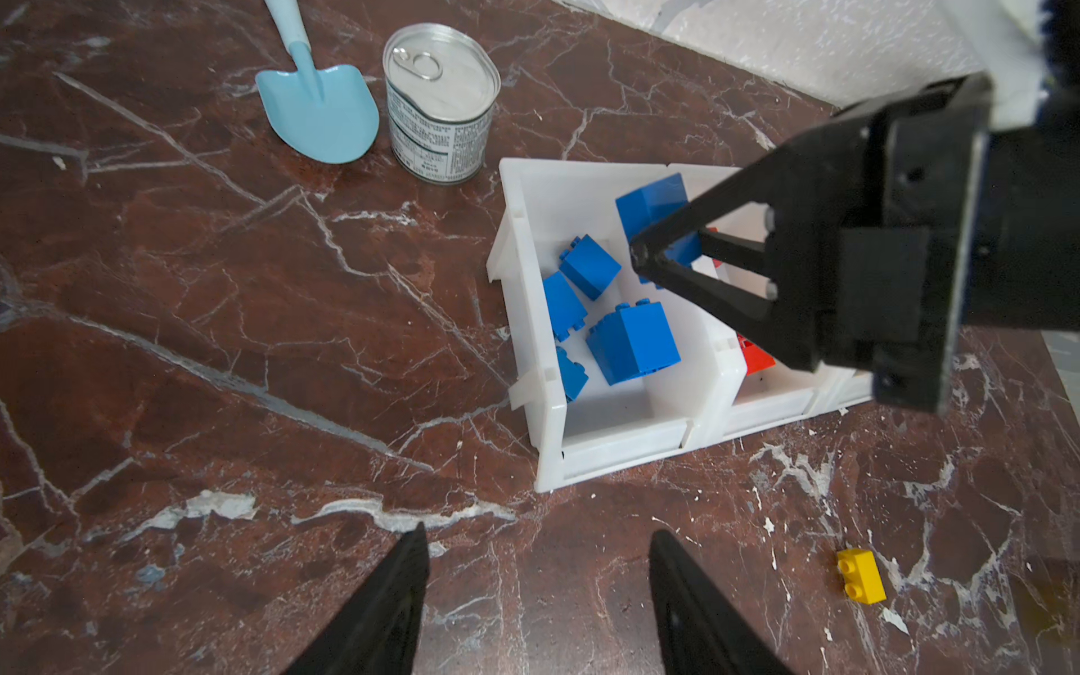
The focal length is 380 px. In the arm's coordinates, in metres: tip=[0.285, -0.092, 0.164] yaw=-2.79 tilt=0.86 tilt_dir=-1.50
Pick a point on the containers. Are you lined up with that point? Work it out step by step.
Containers: pixel (619, 450)
Where the gripper would land if it went straight down: (457, 514)
Offset right in the picture ~ 0.092 m
Offset up in the picture ~ 0.033 m
Picture right, in the arm's axes = (cos(yaw), sin(yaw)) = (cos(-2.79), sin(-2.79)) = (-0.939, -0.344)
Picture up, in the arm's axes = (-sin(yaw), cos(yaw)) = (0.344, -0.939)
Move = offset right * picture right + offset up * picture up = 0.092 * (-0.939, -0.344) + 0.033 * (0.344, -0.939) = (-0.075, -0.063) m
New position = tip + move = (0.285, -0.092) + (-0.075, -0.063) = (0.210, -0.155) m
Distance to move = sqrt((-0.075)**2 + (-0.063)**2) = 0.098 m
Lined up (within 0.02 m)? 0.098 >= 0.02, so no
